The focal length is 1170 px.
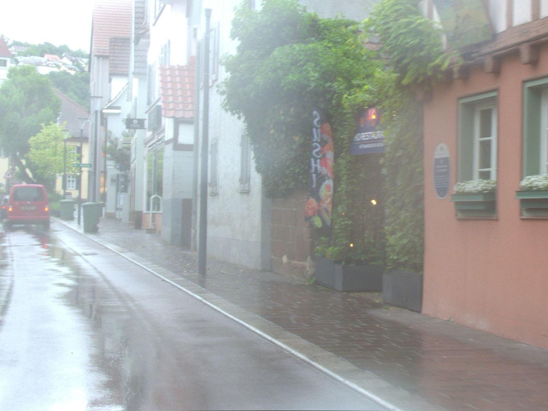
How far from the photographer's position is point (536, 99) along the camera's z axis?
11272 mm

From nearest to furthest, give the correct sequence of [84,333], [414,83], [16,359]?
[16,359]
[84,333]
[414,83]

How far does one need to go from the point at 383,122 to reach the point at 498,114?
318cm

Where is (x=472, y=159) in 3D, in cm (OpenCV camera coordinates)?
(218, -50, 1288)

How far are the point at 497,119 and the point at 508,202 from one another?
148 cm

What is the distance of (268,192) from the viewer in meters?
21.5

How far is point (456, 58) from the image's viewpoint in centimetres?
1275

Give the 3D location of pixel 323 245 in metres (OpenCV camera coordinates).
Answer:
(0.77, 0.62, 18.32)

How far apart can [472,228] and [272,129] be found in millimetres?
7062

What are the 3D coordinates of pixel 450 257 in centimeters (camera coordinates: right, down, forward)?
(200, 58, 1332)

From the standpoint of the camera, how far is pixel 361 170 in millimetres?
16854

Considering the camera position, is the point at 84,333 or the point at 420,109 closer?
the point at 84,333

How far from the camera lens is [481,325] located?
12399 mm

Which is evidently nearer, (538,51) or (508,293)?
(538,51)

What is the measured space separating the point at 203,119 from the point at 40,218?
16811mm

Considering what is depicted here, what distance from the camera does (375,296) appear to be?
1659 centimetres

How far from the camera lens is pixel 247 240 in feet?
76.1

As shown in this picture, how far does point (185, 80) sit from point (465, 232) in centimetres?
2251

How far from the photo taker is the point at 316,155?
18192 mm

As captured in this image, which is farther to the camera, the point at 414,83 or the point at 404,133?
the point at 404,133

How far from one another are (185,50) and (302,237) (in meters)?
17.6

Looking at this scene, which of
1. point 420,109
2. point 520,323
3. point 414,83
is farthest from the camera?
point 420,109

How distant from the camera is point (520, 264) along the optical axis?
452 inches
